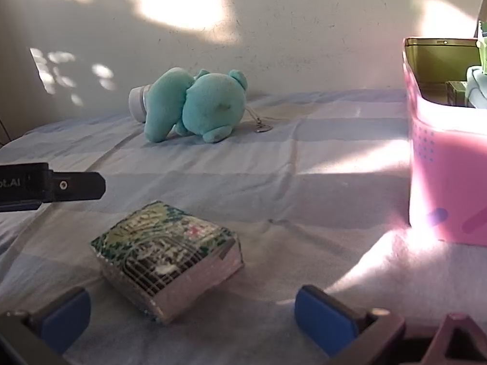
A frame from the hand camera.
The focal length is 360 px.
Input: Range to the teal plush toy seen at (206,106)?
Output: 35.2cm
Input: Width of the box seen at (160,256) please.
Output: 6.0cm
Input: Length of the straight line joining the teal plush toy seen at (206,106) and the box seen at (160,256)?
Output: 22.1cm
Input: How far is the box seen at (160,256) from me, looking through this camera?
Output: 17.3cm
